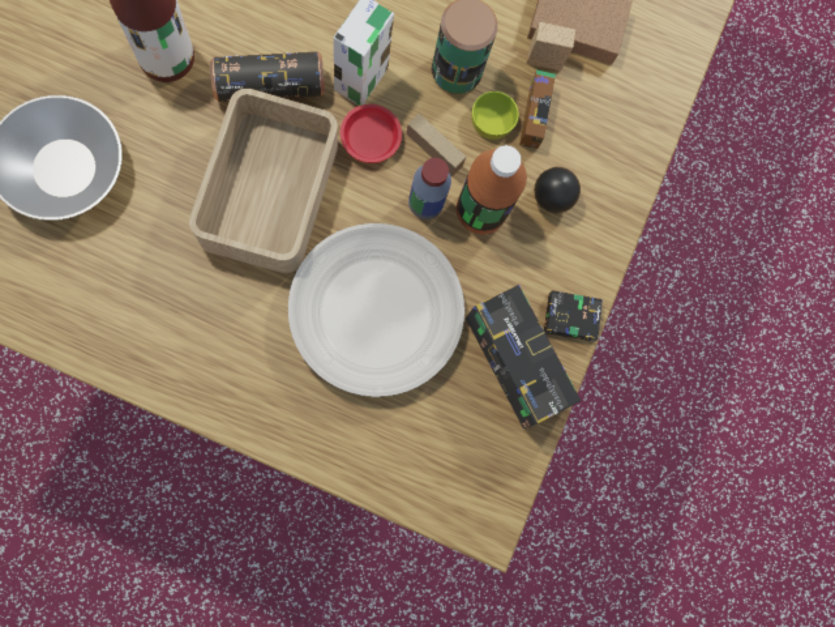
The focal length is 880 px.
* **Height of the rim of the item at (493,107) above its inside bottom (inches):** 0.7 in
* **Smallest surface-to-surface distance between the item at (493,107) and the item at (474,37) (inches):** 0.7 in
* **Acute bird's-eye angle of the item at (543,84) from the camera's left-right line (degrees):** 79°
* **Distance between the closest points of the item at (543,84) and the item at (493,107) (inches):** 0.4 in
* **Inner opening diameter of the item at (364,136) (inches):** 2.6 in
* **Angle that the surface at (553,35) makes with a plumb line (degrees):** 89°
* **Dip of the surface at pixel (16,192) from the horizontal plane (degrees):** 44°
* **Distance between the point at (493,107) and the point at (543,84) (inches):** 2.7 in
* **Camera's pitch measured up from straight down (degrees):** 12°
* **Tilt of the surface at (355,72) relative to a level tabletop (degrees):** 90°
